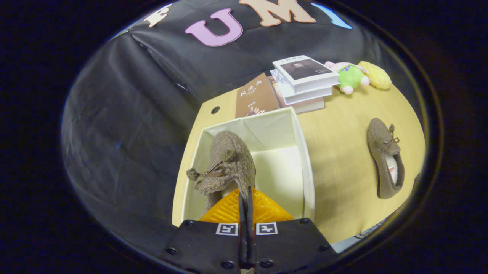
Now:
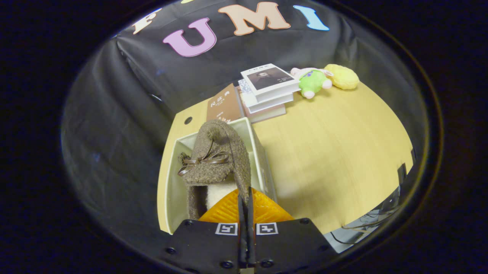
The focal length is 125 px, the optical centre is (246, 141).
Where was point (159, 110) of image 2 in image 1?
[184, 98]
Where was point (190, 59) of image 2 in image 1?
[216, 49]
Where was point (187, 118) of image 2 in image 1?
[214, 108]
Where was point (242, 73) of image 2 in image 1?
[274, 63]
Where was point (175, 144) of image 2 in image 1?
[202, 134]
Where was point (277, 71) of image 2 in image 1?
[313, 62]
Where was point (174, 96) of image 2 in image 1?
[200, 85]
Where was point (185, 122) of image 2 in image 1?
[212, 112]
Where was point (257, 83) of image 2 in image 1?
[293, 73]
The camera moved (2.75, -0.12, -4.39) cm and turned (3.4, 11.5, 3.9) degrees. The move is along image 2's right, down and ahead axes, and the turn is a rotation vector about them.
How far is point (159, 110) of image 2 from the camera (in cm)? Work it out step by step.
Match in image 1: (184, 98)
Lens distortion: too large to triangulate
Depth by eye ≈ 72.4 cm
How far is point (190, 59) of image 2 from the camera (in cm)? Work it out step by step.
Match in image 1: (216, 49)
Lens distortion: too large to triangulate
Depth by eye ≈ 56.2 cm
